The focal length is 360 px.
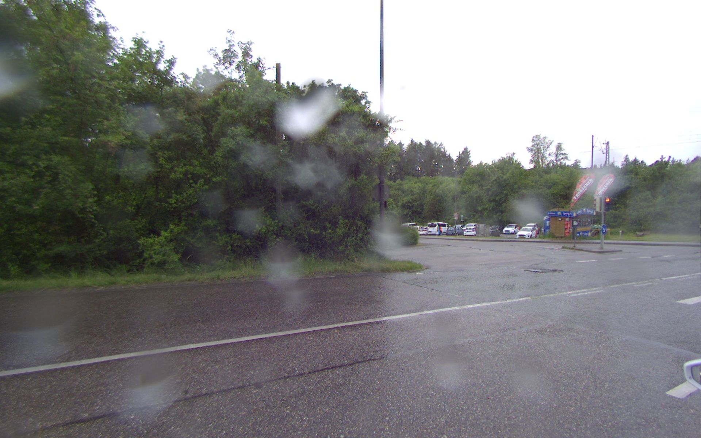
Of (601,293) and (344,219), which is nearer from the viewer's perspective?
(601,293)

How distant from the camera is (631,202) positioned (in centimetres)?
5197

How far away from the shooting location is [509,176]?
2812 inches

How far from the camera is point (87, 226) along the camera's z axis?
343 inches

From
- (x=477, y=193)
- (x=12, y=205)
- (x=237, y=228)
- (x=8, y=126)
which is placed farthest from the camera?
(x=477, y=193)

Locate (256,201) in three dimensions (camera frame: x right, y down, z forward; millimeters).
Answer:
(-2971, -591, 11071)

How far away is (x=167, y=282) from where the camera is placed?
7.86 m

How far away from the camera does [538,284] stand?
8722mm

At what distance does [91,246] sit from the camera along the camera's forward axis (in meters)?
8.76

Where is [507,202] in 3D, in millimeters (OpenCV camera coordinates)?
(26024, -3121, 60768)

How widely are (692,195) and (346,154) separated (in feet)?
198

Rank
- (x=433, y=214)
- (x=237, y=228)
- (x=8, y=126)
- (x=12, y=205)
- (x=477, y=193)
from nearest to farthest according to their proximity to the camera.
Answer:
(x=12, y=205), (x=8, y=126), (x=237, y=228), (x=477, y=193), (x=433, y=214)

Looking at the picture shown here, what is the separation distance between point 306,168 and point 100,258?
5.87 meters

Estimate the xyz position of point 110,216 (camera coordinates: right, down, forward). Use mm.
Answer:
(-6448, -138, 9566)

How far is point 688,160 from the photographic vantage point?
181 ft

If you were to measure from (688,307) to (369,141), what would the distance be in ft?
27.3

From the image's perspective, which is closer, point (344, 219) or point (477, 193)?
point (344, 219)

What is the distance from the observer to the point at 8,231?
8.69 m

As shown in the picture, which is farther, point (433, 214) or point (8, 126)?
point (433, 214)

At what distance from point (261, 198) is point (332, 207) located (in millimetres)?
2348

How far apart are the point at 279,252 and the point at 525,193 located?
192 feet

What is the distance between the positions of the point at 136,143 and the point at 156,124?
2.02m

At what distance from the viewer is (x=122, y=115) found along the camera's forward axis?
8.57 meters
